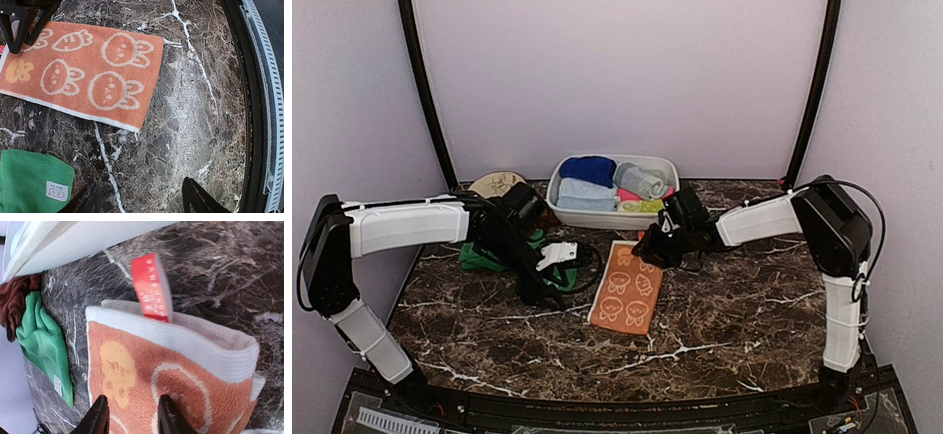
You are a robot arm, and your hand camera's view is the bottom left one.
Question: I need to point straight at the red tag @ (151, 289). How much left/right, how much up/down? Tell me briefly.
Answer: Move 9 mm right and 65 mm up.

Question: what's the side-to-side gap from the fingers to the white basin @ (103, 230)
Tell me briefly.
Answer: Estimate: 16 mm left.

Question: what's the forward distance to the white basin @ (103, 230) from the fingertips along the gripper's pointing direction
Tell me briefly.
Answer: Approx. 31 mm.

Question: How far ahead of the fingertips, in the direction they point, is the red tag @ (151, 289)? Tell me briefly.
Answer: 19 mm forward.

